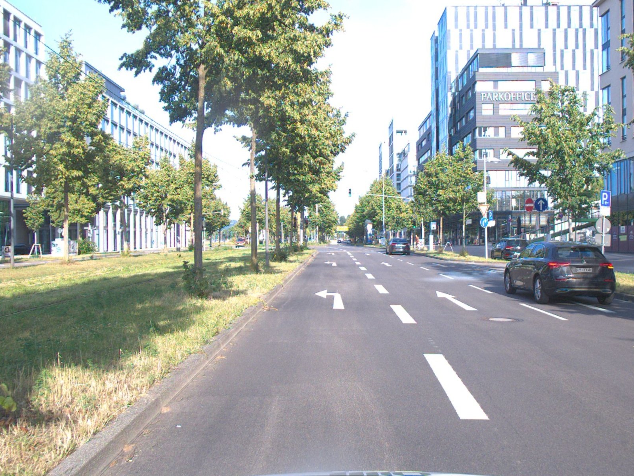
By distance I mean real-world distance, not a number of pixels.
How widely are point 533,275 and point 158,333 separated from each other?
10097mm

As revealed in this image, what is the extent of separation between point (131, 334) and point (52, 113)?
1038 inches

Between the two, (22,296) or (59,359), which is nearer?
(59,359)

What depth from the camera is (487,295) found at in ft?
55.3

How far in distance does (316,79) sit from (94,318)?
6.43 metres

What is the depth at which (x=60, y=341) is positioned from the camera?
8.17 m

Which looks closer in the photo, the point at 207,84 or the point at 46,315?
the point at 46,315

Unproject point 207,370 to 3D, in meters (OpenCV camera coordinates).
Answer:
(-1.26, 1.45, 7.45)

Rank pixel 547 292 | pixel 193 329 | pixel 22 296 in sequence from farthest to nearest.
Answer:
pixel 22 296
pixel 547 292
pixel 193 329

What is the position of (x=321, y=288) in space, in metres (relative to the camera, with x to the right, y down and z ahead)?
(0.13, 1.43, 18.96)

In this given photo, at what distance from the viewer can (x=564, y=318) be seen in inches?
477

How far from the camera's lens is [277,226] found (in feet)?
111

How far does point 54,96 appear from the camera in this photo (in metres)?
33.8

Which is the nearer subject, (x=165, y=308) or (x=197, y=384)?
(x=197, y=384)

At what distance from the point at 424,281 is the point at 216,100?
37.4 ft

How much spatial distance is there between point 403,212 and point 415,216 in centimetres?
598

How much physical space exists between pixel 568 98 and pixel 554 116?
2.68 feet

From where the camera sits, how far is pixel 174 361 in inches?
275

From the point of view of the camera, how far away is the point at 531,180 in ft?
80.4

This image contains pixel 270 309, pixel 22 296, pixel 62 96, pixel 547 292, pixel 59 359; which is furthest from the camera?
pixel 62 96

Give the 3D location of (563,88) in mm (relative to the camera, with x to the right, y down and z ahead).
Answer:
(9385, -5411, 23935)

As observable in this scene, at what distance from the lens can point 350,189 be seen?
6737 cm

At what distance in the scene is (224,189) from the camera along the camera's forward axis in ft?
191
